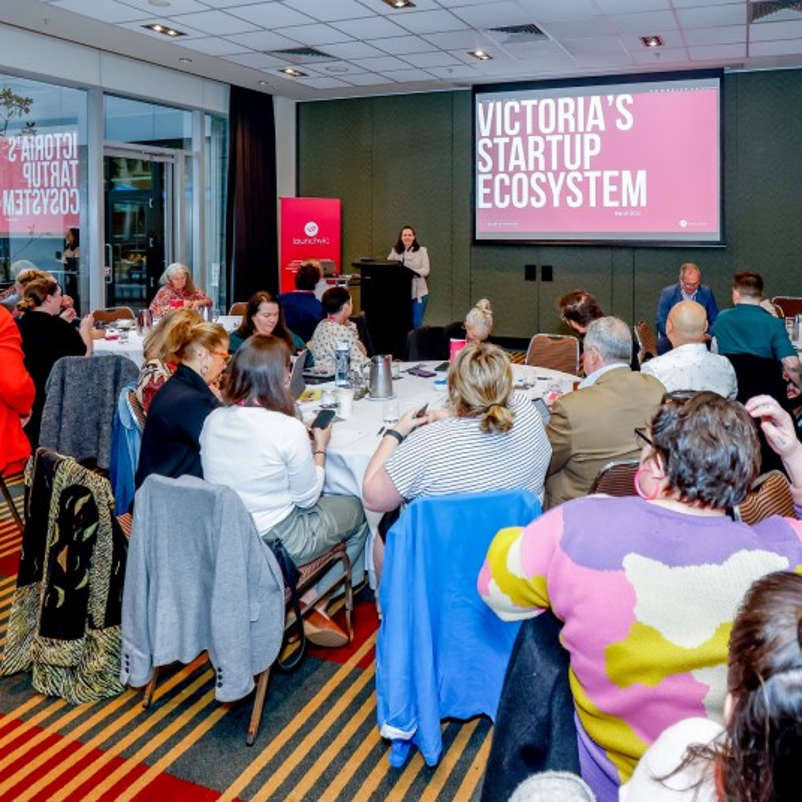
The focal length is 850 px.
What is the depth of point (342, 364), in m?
4.73
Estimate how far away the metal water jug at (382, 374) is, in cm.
435.9
